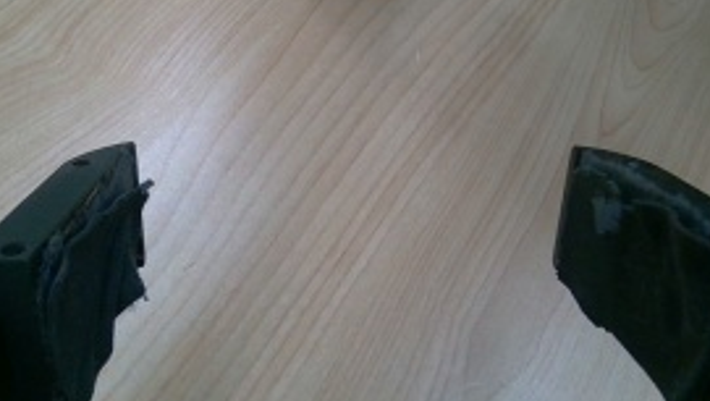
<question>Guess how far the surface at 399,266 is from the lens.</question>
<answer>0.193 m</answer>
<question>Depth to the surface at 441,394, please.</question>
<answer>0.182 m</answer>
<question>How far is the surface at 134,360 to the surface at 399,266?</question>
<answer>0.088 m</answer>
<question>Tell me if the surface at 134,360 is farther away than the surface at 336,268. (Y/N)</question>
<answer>N</answer>
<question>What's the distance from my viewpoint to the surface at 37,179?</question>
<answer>0.164 m</answer>
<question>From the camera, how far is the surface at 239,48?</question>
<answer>0.203 m</answer>
